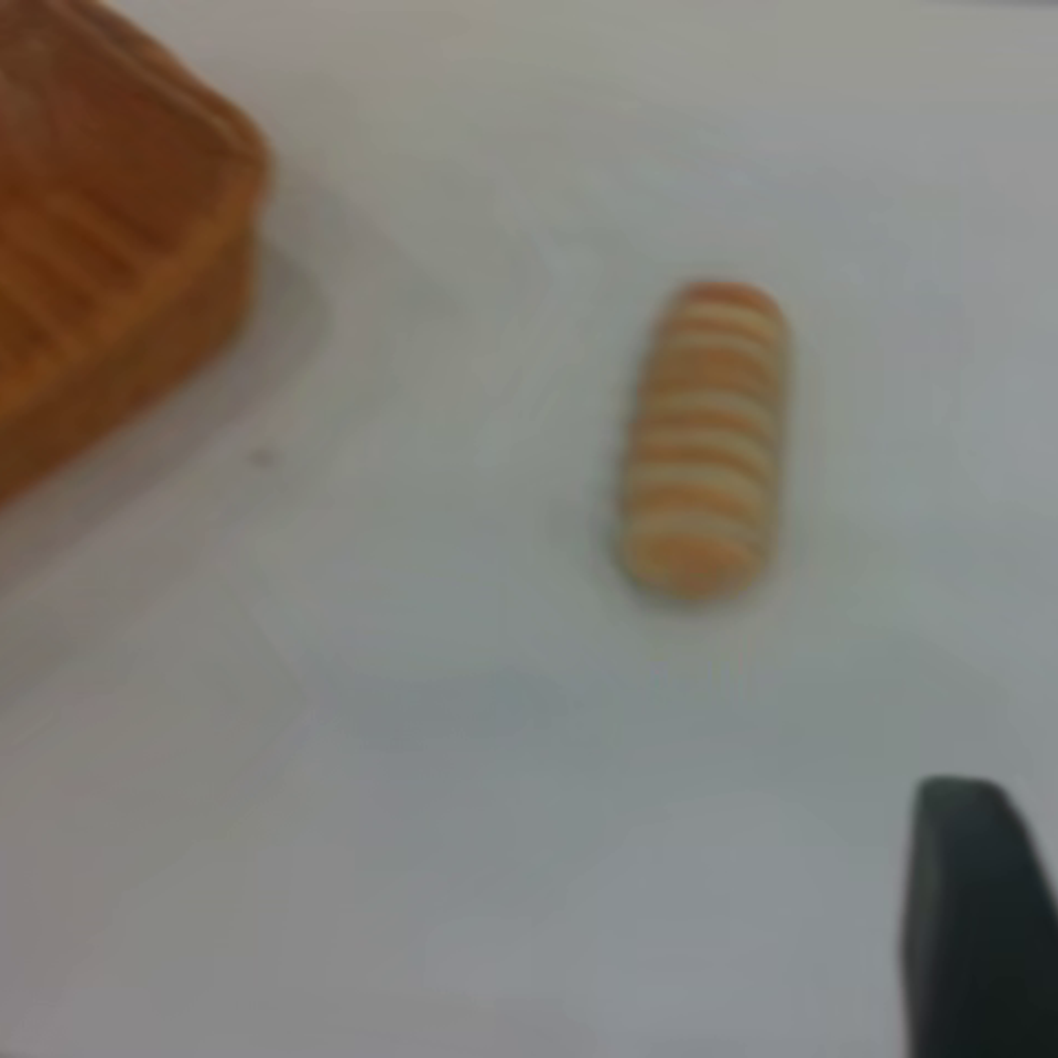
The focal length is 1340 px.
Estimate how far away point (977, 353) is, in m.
0.58
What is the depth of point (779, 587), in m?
0.52
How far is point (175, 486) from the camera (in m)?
0.55
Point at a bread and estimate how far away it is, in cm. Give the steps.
Position in the image: (702, 435)
Edge pixels: (624, 435), (782, 448)
Size in the image = sqrt((782 - 624)^2 + (448 - 435)^2) = 159 px
Real size: about 6.6 cm
Distance = focal length * real size / size in the image = 1340 * 6.6 / 159 = 55.6 cm
